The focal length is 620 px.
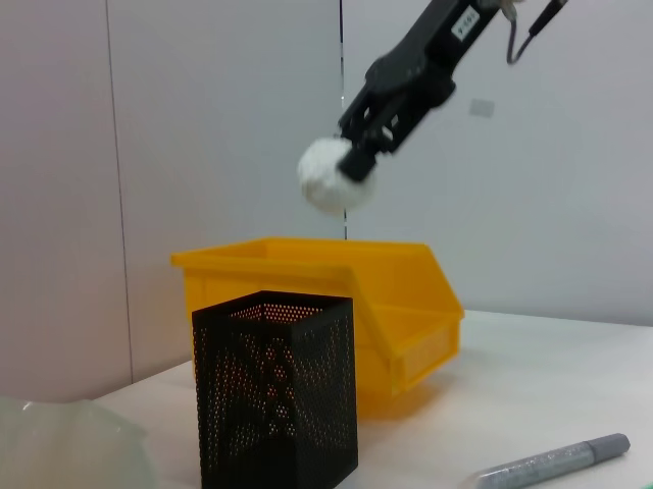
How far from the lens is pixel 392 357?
1.429ft

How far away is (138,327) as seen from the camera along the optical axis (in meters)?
0.594

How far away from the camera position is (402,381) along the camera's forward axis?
45.0 cm

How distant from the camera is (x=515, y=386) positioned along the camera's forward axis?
53.9 cm

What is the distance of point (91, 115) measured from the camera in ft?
1.770

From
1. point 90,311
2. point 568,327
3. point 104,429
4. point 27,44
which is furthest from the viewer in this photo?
point 568,327

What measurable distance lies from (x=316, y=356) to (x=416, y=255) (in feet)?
0.756

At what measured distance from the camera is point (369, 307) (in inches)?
17.28

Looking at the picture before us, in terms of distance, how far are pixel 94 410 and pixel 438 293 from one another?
1.007ft

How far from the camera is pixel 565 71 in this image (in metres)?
0.742

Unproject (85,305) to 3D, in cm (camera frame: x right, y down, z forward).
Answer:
(-20.4, 5.1, 54.4)

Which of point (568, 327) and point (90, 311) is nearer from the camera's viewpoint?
point (90, 311)

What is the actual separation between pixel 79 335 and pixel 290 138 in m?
0.370

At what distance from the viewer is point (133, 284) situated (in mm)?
587

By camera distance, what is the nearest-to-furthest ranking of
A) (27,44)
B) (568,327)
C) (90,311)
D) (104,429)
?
(104,429), (27,44), (90,311), (568,327)

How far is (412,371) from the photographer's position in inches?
18.29

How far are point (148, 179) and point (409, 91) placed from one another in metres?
0.308

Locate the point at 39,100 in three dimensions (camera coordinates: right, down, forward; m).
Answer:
(-0.223, -0.117, 0.499)

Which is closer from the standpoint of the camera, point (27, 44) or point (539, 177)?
point (27, 44)

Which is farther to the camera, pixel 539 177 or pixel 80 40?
pixel 539 177

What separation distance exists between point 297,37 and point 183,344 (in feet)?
1.352

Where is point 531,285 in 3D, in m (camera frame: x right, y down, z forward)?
(0.270, 0.050, 0.798)

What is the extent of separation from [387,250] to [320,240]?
0.075 meters
